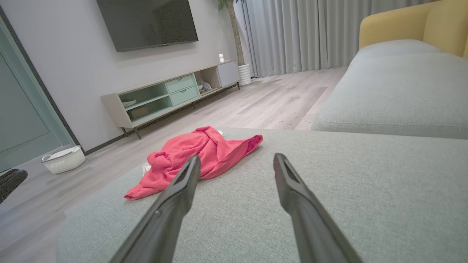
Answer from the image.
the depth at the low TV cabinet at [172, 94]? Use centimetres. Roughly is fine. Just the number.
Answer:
214
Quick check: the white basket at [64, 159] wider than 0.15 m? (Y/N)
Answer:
Y
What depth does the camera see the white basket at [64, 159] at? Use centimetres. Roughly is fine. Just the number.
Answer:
154
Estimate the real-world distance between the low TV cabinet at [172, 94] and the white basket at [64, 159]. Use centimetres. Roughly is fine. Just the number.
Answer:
121
